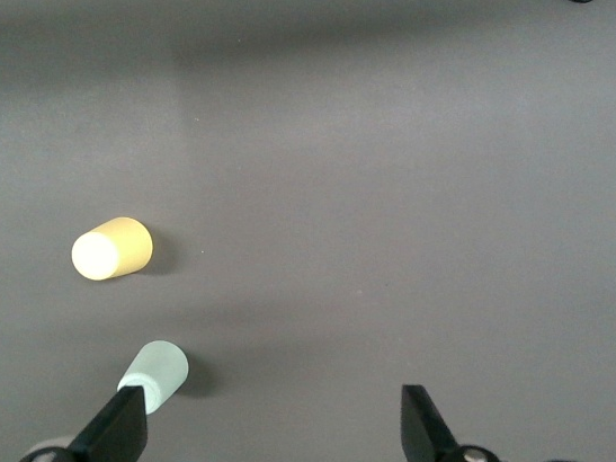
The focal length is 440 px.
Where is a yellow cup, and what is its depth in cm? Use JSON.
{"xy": [114, 250], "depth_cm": 50.6}
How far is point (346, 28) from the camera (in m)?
0.530
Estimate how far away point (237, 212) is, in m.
0.575
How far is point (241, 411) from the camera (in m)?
0.625
